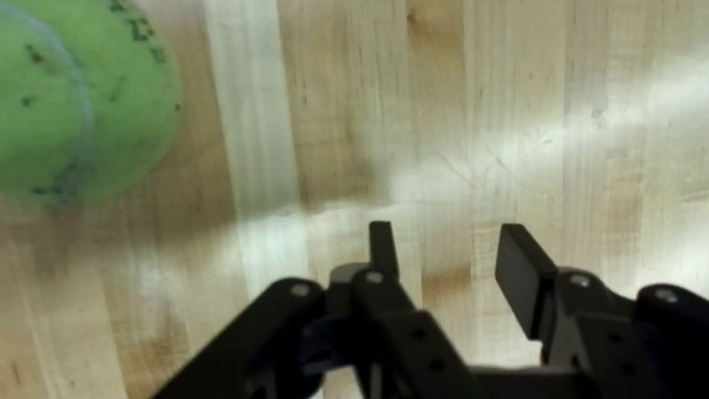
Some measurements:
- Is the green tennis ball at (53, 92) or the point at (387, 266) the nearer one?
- the green tennis ball at (53, 92)
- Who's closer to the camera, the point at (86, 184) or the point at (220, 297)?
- the point at (86, 184)
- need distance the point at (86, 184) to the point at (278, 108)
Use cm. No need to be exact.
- 9 cm
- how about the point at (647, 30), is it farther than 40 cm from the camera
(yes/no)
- no
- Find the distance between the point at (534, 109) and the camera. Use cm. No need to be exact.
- 23 cm
